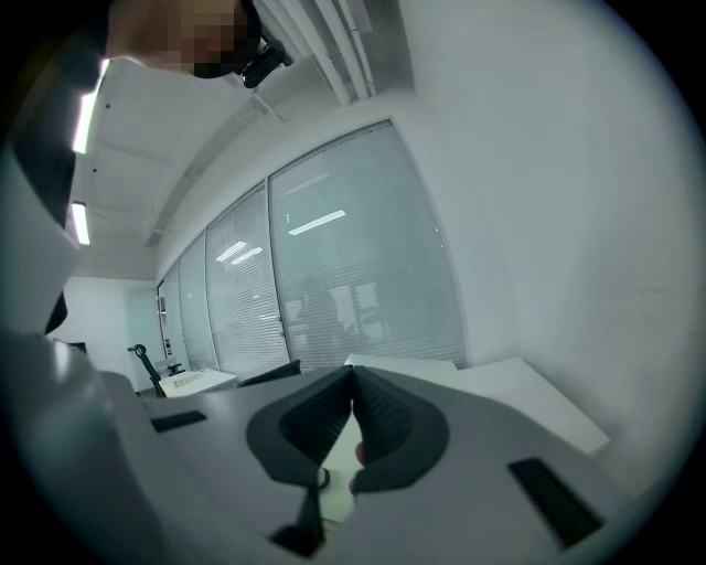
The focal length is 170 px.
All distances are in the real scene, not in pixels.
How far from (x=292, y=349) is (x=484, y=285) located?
1.15 m

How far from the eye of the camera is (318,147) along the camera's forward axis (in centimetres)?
101.6

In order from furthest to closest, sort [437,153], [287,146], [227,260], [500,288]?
1. [227,260]
2. [287,146]
3. [437,153]
4. [500,288]

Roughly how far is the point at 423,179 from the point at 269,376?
1.14 meters

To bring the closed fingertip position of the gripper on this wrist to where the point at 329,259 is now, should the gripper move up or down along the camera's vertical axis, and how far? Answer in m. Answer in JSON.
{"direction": "up", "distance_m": 0.180}

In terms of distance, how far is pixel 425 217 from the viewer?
2.550 ft

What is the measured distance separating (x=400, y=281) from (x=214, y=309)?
170.6 centimetres

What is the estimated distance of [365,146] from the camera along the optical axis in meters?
0.90

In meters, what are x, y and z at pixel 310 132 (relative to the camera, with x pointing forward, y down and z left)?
(1.061, -1.212, 0.358)

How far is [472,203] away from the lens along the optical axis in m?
0.69

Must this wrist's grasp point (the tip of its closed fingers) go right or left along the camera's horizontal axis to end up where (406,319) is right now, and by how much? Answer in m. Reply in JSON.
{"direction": "right", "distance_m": 0.262}

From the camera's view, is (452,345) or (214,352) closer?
(452,345)

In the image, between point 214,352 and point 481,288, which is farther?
point 214,352

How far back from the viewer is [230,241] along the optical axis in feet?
4.26

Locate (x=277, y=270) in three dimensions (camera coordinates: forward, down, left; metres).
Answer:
(1.070, -0.076, 0.524)

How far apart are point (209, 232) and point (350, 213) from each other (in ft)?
5.58

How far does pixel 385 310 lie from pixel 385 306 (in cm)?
2.2

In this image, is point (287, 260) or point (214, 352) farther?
point (214, 352)

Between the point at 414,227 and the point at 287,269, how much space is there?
2.639 feet

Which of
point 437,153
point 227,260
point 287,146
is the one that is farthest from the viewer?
point 227,260

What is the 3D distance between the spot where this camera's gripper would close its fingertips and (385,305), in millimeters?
740

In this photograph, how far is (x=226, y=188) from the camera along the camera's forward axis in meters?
1.40

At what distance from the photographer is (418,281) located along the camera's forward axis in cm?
77.8

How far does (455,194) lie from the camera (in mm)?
720

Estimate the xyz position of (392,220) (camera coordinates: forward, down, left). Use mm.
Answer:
(832, -325, -197)

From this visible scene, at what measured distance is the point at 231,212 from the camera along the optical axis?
1.34 m

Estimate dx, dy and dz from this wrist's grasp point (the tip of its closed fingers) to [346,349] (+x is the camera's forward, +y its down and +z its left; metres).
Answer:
(0.778, 0.320, 0.035)
